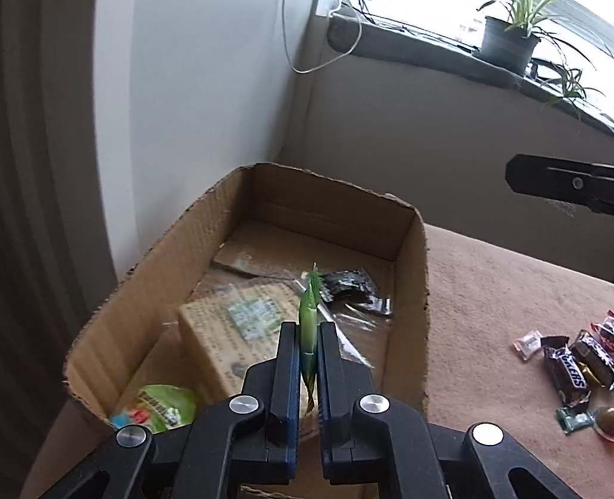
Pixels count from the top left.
1. Depth estimate for the brown blanket seen at (493, 319), please.
31.4 cm
2. How far away from the viewer does the potted plant seen at (508, 40) sit?
64.4 cm
3. is the green packet seen at (161, 405) more distant from the lens than the thin green candy wrapper seen at (312, 301)
Return a boolean.
True
4. the depth at the spot at (570, 126)?
66.4 cm
5. Order the dark wrapper seen at (350, 286) and the spot at (127, 451) by distance to the camera: which is closest?
The spot at (127, 451)
6. I want to know how far the tan biscuit pack seen at (226, 337) is from the camera.
20.3 cm
7. In this picture, how far from the camera is the spot at (293, 492)?
16.8 cm
8. How much is the distance from the tan biscuit pack seen at (226, 337) to the potted plant seen at (508, 40)?
85.5 cm
